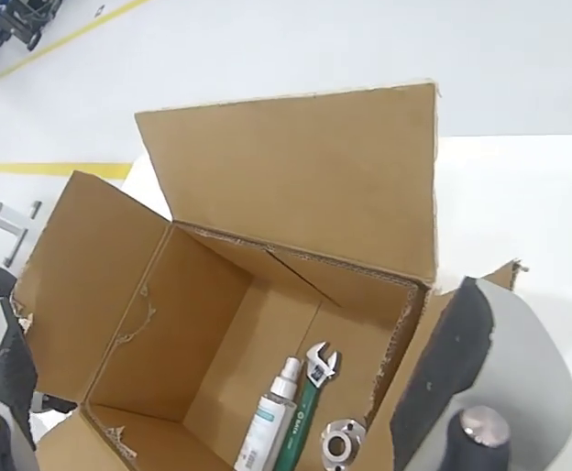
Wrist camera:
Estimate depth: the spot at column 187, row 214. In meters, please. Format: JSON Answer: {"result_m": 0.477}
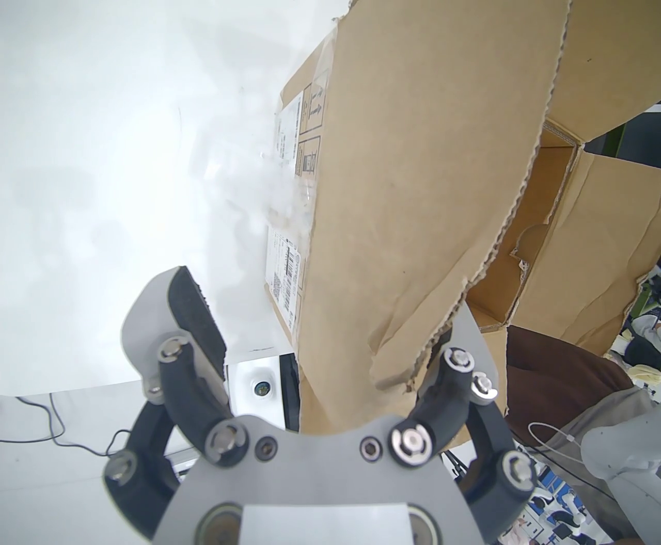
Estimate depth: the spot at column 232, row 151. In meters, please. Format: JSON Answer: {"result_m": 0.279}
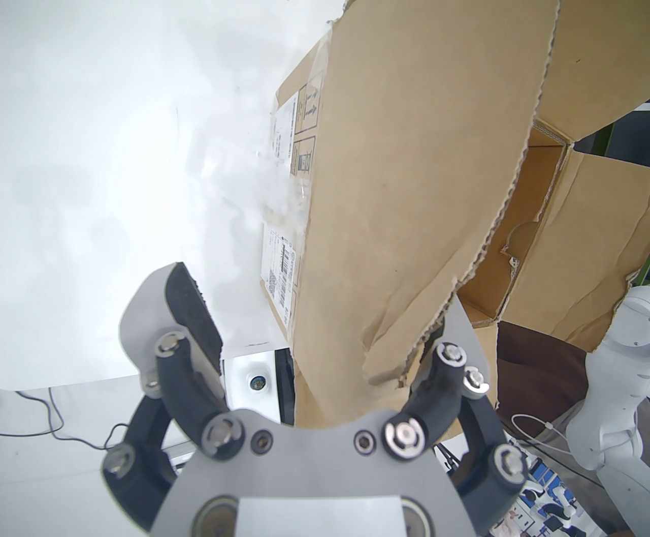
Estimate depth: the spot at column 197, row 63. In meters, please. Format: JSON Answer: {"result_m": 0.239}
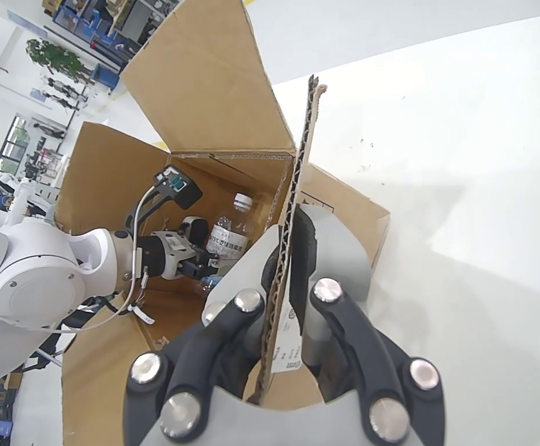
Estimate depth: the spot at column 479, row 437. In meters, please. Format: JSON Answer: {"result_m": 0.207}
